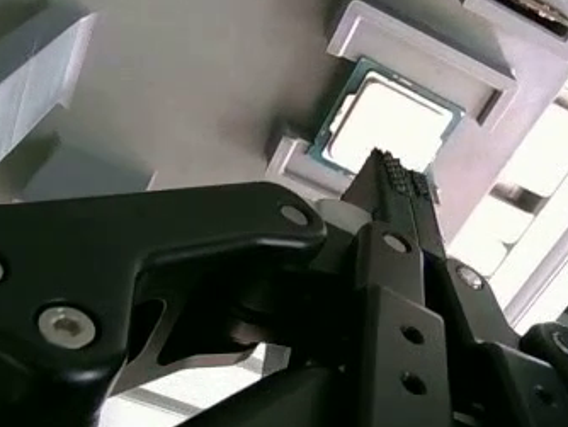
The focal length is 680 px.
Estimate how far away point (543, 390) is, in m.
0.097
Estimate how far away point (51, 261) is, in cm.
8.2
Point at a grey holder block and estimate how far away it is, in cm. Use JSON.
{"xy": [369, 33], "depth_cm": 19.8}
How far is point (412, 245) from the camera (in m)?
0.127
